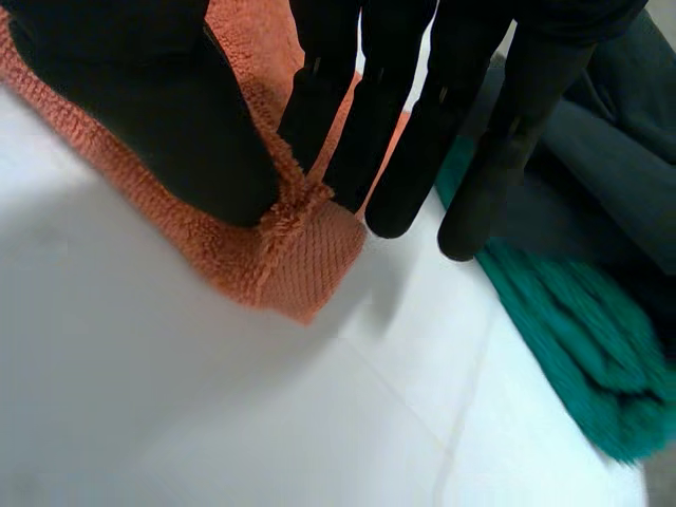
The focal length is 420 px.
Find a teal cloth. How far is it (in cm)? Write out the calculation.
Position in the image: (589, 337)
Endpoints: (544, 259), (657, 448)
Size in pixels = sqrt((657 - 544)^2 + (448 - 259)^2) = 220 px
Physical size: about 10.3 cm
Distance from the camera = focal length * physical size / size in pixels = 420 * 10.3 / 220 = 19.7 cm
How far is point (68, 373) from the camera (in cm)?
9.2
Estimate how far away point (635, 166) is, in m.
0.170
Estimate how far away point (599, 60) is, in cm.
18.6
